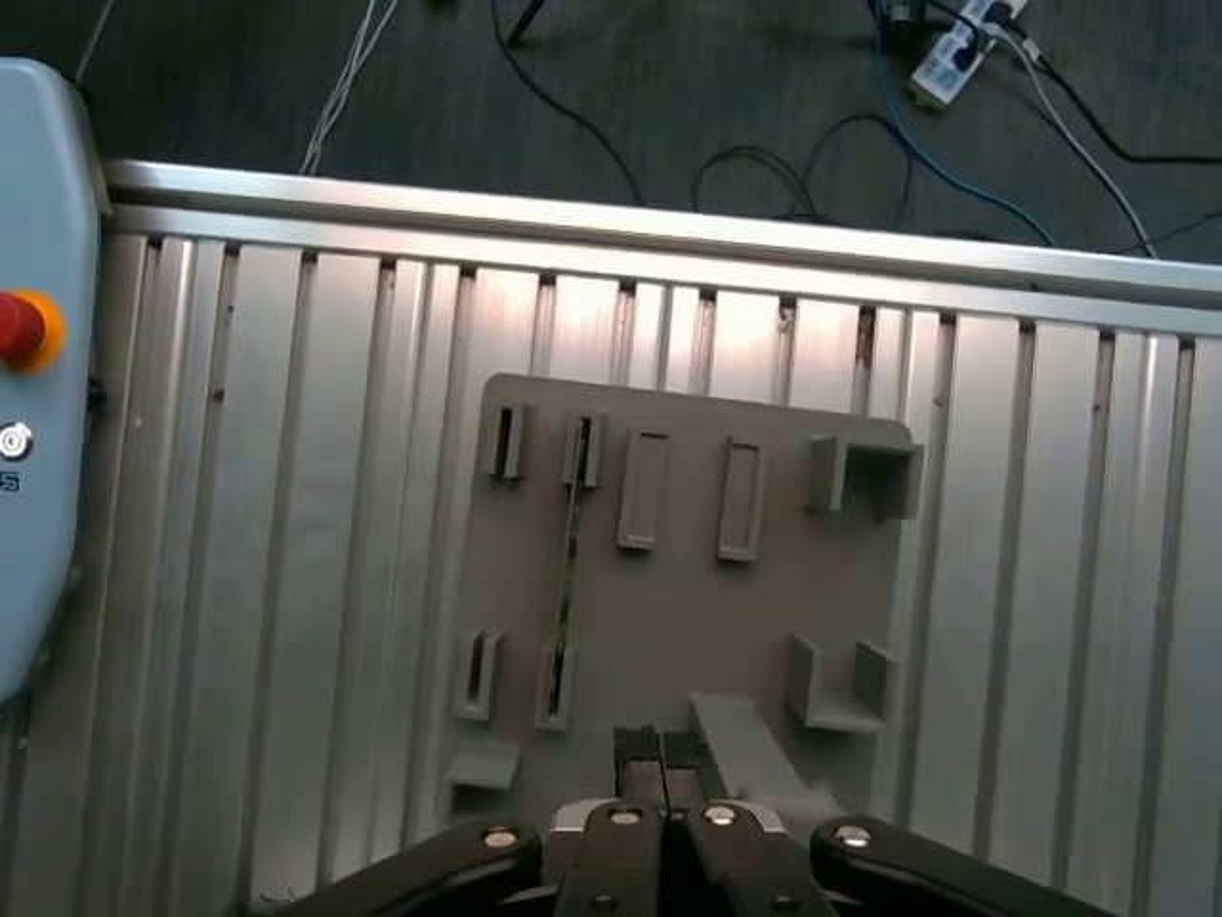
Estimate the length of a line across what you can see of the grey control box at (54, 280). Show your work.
Real size: about 24.6 cm
Edge pixels: (54, 71), (54, 612)
Size in pixels = 612 - 71 = 541 px
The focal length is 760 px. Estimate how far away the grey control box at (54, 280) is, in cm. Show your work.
Depth = focal length * real size / size in pixels = 760 * 24.6 / 541 = 34.6 cm
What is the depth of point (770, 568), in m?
0.36
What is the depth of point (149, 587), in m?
0.37
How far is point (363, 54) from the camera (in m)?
1.21
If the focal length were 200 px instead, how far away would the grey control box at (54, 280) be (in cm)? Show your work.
Depth = focal length * real size / size in pixels = 200 * 24.6 / 541 = 9.1 cm
